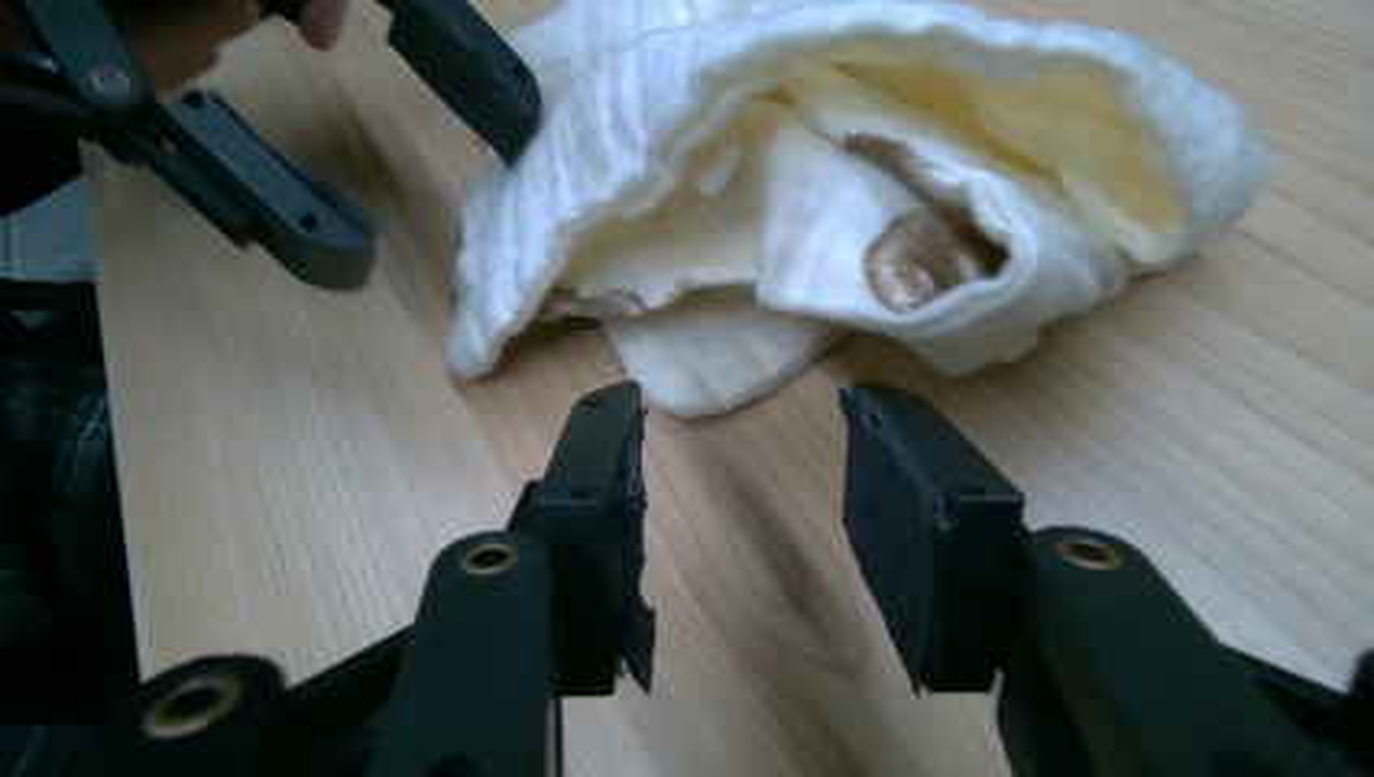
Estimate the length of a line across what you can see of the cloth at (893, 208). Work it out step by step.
Real span ≈ 16.5 cm
Edge pixels: (465, 208), (1242, 208)
Apparent span = 1242 - 465 = 777 px
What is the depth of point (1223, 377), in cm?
12.8
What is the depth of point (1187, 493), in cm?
11.9
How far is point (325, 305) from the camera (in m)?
0.18
